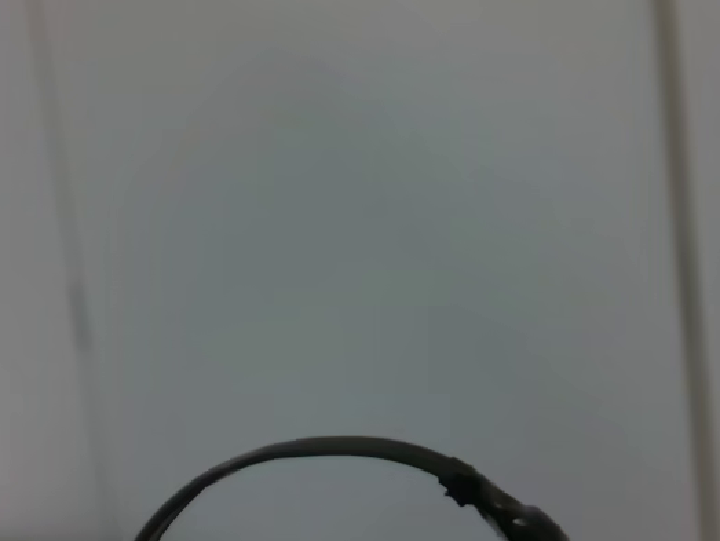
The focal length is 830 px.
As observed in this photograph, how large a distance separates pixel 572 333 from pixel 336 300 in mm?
137

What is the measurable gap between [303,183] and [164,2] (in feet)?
0.460

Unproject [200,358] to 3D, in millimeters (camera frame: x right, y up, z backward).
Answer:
(-101, -56, -528)

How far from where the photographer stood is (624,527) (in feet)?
1.302

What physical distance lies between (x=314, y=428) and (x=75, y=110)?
258 mm

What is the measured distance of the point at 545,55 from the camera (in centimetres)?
38.5

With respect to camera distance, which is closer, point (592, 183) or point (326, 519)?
point (592, 183)

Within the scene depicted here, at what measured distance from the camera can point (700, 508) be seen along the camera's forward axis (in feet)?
1.234

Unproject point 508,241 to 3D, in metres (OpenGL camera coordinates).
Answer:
(0.073, 0.014, -0.407)

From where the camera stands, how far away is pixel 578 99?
379mm

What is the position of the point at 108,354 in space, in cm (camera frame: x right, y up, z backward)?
(-16.9, -5.7, -56.4)

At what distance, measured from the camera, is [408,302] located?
0.442 metres

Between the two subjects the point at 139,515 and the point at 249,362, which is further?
the point at 139,515

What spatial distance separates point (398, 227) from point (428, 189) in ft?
0.090

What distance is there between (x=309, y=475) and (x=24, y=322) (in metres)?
0.243

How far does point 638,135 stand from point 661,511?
0.567 ft

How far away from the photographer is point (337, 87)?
44.6 cm

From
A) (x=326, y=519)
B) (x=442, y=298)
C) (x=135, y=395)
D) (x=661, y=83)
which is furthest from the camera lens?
(x=135, y=395)

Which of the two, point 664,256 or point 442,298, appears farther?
point 442,298

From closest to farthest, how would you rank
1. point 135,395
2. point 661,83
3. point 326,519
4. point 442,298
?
point 661,83
point 442,298
point 326,519
point 135,395

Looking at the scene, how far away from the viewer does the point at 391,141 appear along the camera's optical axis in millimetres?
434

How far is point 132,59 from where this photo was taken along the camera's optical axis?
0.518 metres

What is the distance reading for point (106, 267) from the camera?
0.554 m
